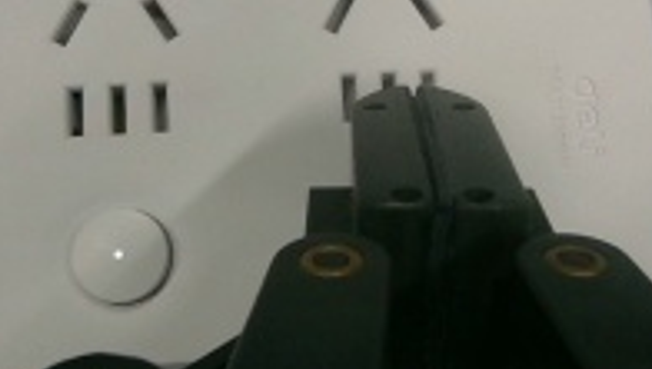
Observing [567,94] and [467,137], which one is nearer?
[467,137]

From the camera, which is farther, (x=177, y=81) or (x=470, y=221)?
(x=177, y=81)

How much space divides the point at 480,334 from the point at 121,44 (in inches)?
2.87

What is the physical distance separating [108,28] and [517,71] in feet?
0.219

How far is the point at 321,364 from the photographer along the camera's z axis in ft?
0.204

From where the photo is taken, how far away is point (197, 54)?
0.383 feet

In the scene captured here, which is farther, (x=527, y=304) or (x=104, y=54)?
(x=104, y=54)

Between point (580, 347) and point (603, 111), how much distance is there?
6.7cm

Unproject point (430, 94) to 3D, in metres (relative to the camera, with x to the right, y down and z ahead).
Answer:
(0.015, -0.013, 0.105)

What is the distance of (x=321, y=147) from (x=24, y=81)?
4.7 centimetres

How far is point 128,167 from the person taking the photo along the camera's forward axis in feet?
0.374

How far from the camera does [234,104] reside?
4.57 inches

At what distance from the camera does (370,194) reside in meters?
0.082

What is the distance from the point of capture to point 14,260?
0.111m

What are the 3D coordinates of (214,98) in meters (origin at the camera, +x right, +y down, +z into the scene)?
(-0.018, -0.014, 0.116)

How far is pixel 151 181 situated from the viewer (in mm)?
114

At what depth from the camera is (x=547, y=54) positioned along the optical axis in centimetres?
11.9
